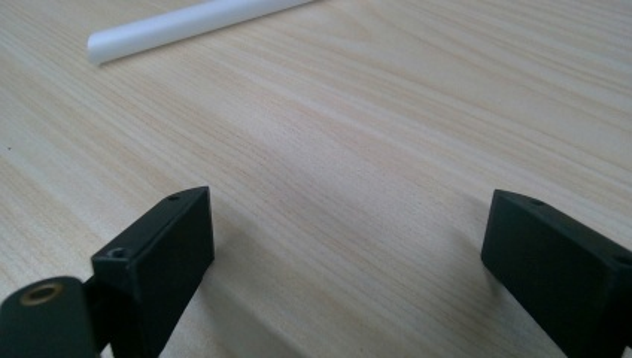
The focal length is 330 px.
- real distance point (513,44) to point (327,182) (centimeters): 11
- distance point (583,169) to point (535,136) (centimeters): 2
- point (535,136) distance to camera (centimeters): 12
- point (286,311) depth value (centimeters): 9
- point (286,311) to point (462,318) dist (centimeters): 5
- depth of point (462,318) (centimeters): 9
